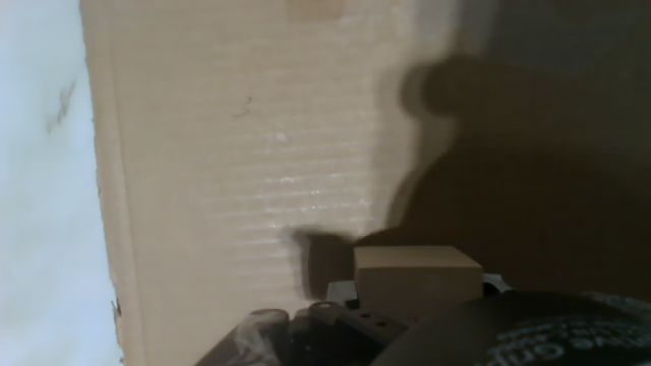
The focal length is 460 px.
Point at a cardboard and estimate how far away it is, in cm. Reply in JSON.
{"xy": [414, 280], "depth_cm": 16.6}
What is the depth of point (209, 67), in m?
0.238
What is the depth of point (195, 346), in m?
0.248
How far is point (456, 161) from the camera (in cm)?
23.6
